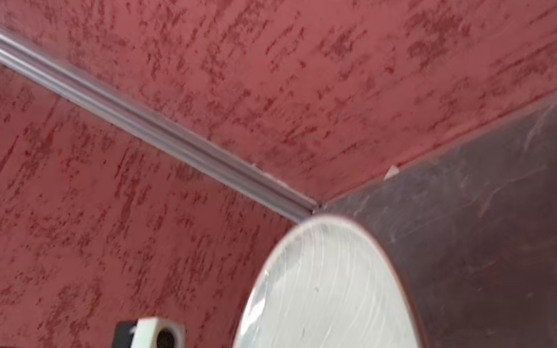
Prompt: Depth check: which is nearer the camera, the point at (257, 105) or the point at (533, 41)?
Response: the point at (533, 41)

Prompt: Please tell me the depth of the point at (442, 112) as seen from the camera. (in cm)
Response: 55.4 centimetres

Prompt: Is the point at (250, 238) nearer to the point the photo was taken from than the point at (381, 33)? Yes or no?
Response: no

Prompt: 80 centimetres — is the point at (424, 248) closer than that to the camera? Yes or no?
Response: yes

